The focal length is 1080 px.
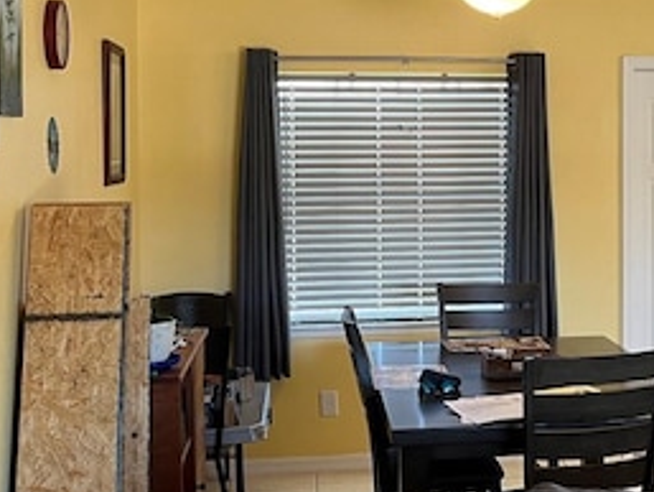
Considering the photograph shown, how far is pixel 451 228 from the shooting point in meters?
5.41

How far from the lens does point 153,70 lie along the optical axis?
5351 millimetres

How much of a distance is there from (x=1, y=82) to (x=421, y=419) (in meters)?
1.42

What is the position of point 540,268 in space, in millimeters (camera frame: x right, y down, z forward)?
(1052, 115, 5254)

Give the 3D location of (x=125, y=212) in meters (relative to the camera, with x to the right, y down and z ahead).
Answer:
(-0.53, -0.09, 3.06)

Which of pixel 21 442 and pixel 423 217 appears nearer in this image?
pixel 21 442

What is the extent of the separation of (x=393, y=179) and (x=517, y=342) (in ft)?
4.99

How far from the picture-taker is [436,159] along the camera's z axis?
5373 millimetres

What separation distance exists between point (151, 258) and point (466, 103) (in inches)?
67.1

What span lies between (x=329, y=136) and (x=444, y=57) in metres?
0.68

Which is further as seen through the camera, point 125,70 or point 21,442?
point 125,70

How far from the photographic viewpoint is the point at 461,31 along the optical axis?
5.26 m

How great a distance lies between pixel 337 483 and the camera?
529cm

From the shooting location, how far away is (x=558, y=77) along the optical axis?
5.29m

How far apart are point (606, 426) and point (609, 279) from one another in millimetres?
2604

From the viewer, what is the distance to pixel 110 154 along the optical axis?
14.6ft

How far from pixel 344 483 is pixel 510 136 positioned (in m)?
1.85

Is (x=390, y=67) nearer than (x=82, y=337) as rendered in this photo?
No

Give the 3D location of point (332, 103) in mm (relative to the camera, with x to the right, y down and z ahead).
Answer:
(33, -701, 5358)

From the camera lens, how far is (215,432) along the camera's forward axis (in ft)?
13.7

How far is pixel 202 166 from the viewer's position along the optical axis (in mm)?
5391
